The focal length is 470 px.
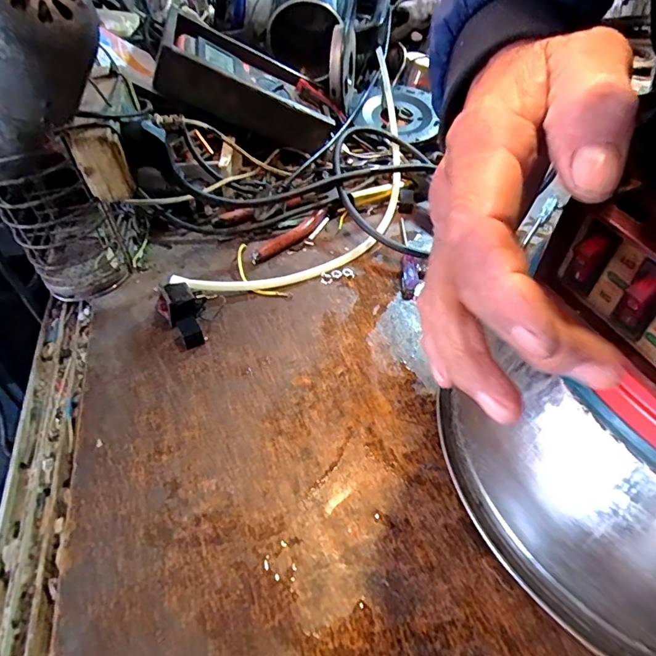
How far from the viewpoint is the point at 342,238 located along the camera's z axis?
493 millimetres

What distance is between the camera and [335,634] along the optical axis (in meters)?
0.24

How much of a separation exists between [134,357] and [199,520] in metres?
0.15

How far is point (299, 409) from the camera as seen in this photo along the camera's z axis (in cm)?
33.5

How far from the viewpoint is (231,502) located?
28.3cm

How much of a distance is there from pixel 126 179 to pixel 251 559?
294mm

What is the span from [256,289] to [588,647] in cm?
33.5

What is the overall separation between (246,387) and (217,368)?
0.03 metres

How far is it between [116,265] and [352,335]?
22.5 centimetres

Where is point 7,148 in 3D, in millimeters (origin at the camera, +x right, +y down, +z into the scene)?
(-211, -118, 307)

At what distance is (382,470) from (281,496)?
0.218 feet

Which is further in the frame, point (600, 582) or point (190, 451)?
point (190, 451)

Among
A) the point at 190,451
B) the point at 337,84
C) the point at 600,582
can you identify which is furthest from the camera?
the point at 337,84

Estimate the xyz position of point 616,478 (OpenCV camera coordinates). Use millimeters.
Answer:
(155, 81, 250)

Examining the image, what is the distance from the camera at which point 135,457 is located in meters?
0.30

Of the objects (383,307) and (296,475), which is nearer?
(296,475)

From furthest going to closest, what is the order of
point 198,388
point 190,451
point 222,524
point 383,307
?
point 383,307
point 198,388
point 190,451
point 222,524

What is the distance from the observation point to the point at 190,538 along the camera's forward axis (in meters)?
0.27

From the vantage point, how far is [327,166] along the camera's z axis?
0.58m

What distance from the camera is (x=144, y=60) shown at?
56.9 cm

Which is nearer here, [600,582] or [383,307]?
[600,582]

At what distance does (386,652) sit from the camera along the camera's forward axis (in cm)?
23.1

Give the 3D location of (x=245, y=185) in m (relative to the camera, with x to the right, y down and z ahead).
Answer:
(-0.095, -0.163, 0.534)
